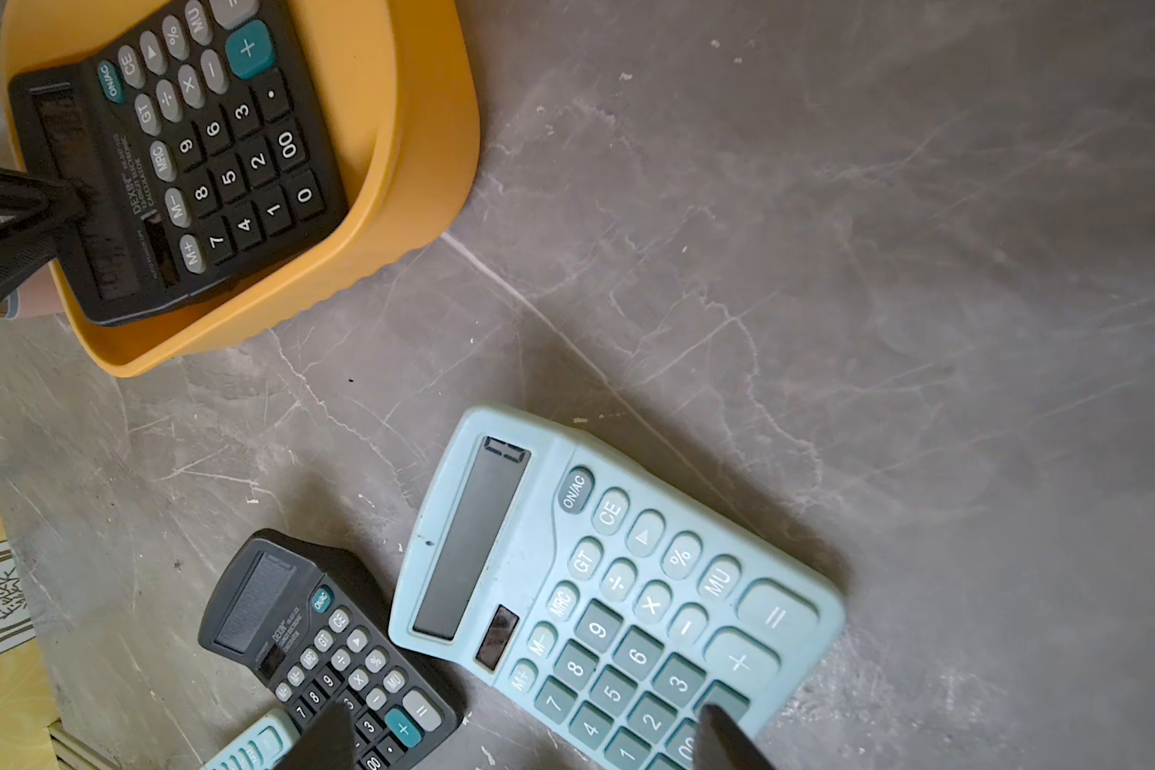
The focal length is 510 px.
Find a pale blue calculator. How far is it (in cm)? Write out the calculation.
Position in the image: (609, 602)
Edge pixels: (425, 498), (776, 711)
Size in pixels = sqrt((776 - 425)^2 + (711 - 498)^2) = 411 px
Physical size: about 14.8 cm
Depth = focal length * physical size / size in pixels = 510 * 14.8 / 411 = 18.4 cm
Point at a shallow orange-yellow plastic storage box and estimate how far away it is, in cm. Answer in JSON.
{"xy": [411, 80], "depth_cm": 15.9}
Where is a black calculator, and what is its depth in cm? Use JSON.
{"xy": [183, 130], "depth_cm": 25.0}
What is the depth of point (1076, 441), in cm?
14.2
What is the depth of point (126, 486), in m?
0.431
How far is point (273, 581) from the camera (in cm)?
28.9
